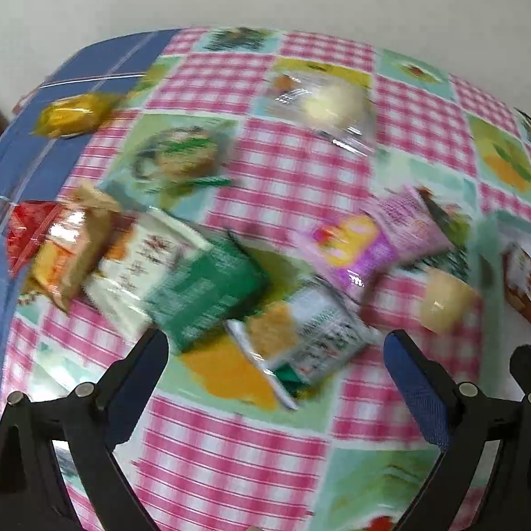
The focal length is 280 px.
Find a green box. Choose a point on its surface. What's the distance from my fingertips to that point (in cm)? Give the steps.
Where the fingertips would meet: at (273, 326), depth ~ 13.1 cm
Green box: at (203, 292), depth ~ 16.1 cm
Forward = object depth - fingertip depth = 16.1 - 13.1 = 3.0 cm
Right of the fingertips ~ -4.2 cm
Down from the fingertips ~ -1.2 cm
Straight-line distance = sqrt(forward**2 + right**2 + down**2) = sqrt(3.0**2 + (-4.2)**2 + (-1.2)**2) = 5.3 cm
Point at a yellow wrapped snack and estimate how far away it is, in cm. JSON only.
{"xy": [70, 114], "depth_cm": 21.8}
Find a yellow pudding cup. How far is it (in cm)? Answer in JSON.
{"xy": [444, 301], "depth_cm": 15.7}
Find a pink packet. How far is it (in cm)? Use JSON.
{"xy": [370, 239], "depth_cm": 16.2}
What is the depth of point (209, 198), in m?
0.21
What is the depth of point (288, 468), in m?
0.14
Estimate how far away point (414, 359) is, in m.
0.08
